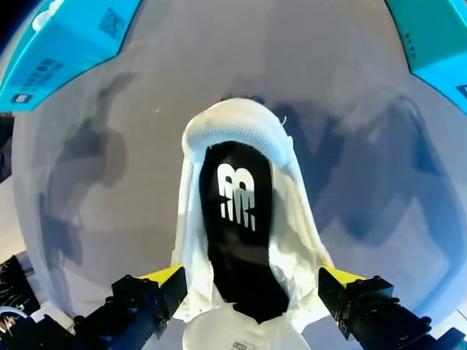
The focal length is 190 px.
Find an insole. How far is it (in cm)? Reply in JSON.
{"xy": [234, 202], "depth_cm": 15.6}
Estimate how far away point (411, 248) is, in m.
0.210
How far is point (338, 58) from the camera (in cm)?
15.0
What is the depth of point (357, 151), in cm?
17.8
